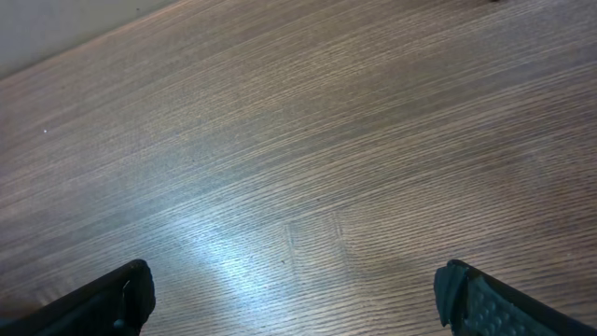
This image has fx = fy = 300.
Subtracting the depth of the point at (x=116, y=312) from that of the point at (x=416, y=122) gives 14.4 centimeters.
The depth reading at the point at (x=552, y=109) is 20.1 centimeters.
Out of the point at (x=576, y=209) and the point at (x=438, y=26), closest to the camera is the point at (x=576, y=209).
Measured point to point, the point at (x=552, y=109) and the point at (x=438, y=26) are 10.4 centimeters apart.
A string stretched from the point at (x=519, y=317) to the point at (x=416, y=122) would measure 17.7 centimeters.
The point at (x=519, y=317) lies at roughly 6.4 centimeters from the camera.
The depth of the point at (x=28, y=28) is 34.8 centimeters.
